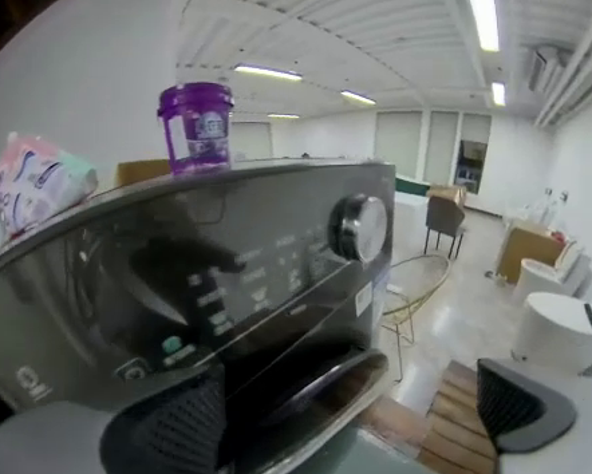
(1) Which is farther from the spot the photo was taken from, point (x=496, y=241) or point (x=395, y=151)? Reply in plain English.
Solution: Point (x=395, y=151) is the farther one.
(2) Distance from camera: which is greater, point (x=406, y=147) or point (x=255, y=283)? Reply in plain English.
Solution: My answer is point (x=406, y=147).
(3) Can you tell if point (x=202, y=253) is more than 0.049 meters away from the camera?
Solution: Yes.
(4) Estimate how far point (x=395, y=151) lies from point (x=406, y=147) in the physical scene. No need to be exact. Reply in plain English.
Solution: My estimate is 0.33 meters.
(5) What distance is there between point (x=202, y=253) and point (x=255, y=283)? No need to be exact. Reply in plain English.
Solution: Roughly 0.04 meters.
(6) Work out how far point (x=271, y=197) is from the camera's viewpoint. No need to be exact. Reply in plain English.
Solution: Looks like 0.12 meters.
